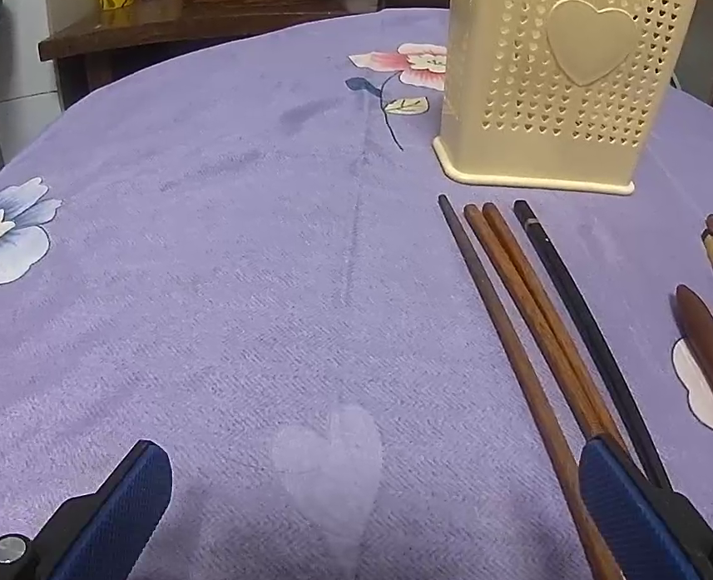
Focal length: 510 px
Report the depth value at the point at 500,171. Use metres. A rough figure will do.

0.29 metres

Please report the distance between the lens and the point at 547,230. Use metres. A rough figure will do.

0.26 metres

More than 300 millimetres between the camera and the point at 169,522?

No

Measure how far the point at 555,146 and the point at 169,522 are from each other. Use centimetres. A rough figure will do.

27 centimetres

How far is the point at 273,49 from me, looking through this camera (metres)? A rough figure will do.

0.49 metres

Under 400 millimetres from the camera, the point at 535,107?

Yes

